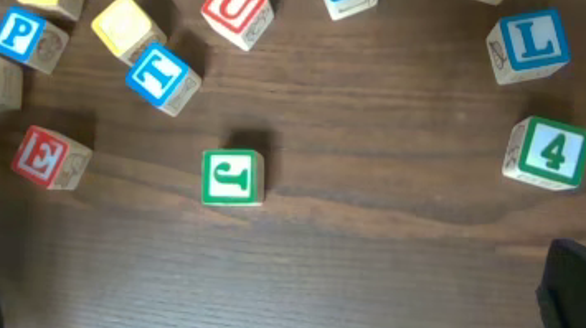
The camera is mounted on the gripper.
Moving the blue-lettered block at (527, 43) which way, right or left, would make it less off-centre in the picture?
Answer: left
In normalised coordinates running from -1 at the left edge to +1 at the right edge, is the blue-lettered block at (527, 43)'s horizontal coordinate negative or positive?
Answer: positive
